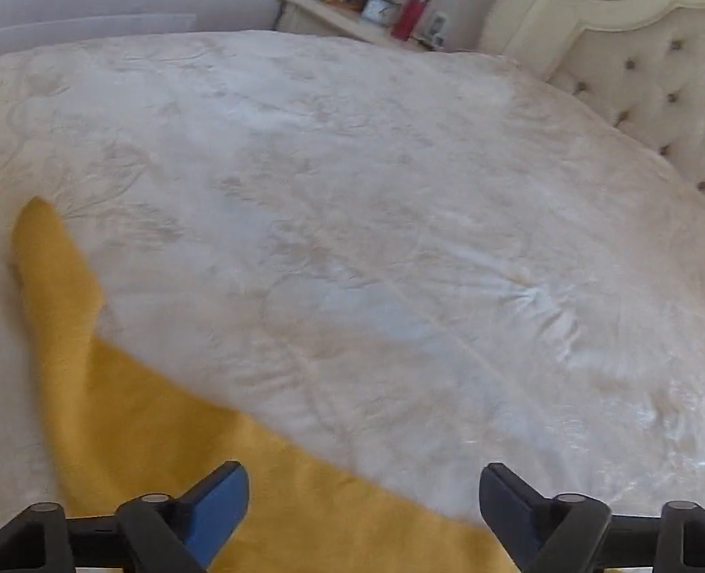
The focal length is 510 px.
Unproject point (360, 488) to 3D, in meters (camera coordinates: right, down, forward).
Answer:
(0.004, 0.106, 0.254)

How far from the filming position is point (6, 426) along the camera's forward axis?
0.635 ft

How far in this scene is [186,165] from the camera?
1.301 ft

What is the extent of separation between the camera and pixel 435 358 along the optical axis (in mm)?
355

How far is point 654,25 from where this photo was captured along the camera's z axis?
1171mm

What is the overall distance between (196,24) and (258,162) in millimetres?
1139

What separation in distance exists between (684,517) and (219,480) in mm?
109

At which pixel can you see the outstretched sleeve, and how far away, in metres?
[112, 392], 0.235 metres

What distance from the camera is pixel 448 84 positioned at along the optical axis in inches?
35.60

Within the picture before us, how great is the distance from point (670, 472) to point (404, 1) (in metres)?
1.480

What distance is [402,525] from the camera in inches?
9.79

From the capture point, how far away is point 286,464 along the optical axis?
245 millimetres

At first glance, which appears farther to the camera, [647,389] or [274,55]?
[274,55]

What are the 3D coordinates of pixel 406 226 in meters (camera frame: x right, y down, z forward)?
(0.050, -0.058, 0.478)

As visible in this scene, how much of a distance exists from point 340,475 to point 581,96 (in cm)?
149.8

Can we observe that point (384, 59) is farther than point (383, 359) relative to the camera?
Yes

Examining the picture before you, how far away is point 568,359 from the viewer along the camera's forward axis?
44.8cm

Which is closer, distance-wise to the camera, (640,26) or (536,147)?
(536,147)
